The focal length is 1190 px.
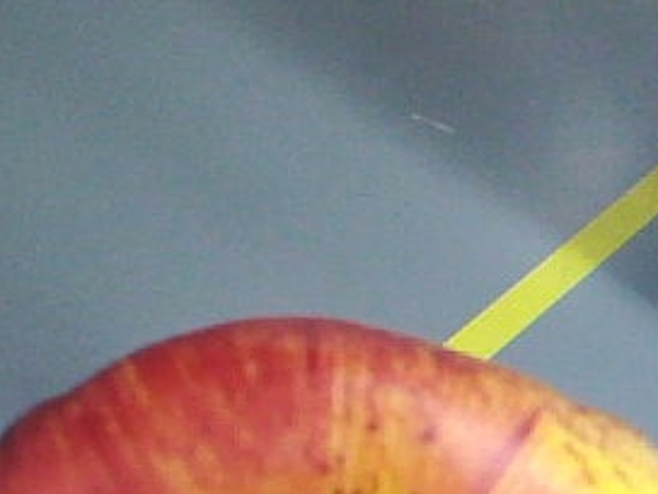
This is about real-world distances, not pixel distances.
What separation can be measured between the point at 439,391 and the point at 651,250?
1522 mm

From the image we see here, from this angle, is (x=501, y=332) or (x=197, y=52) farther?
(x=197, y=52)

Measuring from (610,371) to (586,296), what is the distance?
0.118 metres

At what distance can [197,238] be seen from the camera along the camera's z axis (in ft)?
5.262

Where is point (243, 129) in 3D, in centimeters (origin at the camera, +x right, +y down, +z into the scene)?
(-12.3, -16.9, 174.5)

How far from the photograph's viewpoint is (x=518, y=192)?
1.643 metres

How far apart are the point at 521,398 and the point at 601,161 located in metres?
1.625

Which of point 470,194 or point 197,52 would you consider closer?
point 470,194

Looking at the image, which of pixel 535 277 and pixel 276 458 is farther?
pixel 535 277

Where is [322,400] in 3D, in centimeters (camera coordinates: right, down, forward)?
(0.0, 1.3, 10.0)

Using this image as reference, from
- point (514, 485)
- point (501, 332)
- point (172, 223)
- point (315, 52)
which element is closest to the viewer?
point (514, 485)

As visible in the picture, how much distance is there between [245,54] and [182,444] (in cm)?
178.7

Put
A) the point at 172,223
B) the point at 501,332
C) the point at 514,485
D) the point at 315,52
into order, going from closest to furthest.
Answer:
the point at 514,485 < the point at 501,332 < the point at 172,223 < the point at 315,52

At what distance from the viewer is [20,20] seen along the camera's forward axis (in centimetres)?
192.6

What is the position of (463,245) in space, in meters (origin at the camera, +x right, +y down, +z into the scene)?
(0.178, -0.001, 1.579)

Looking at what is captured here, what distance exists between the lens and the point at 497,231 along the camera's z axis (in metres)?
1.594

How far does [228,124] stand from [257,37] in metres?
0.200

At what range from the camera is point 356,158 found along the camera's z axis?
5.563ft

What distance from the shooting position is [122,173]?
1.692 metres

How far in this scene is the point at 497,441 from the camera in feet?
0.311

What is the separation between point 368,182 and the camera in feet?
5.455

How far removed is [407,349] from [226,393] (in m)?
0.016

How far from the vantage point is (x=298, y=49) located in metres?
1.860
